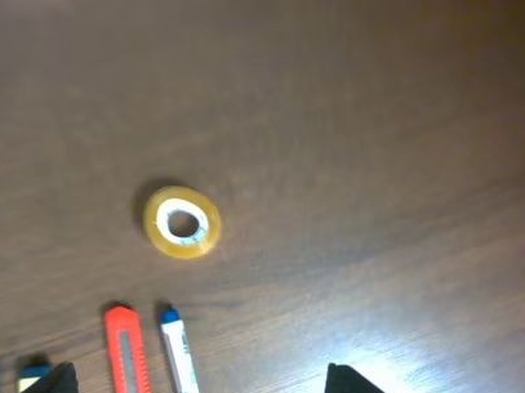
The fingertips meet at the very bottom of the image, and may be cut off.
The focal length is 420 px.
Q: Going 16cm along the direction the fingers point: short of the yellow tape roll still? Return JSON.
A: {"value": true}
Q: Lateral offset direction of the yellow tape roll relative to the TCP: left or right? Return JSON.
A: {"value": "left"}
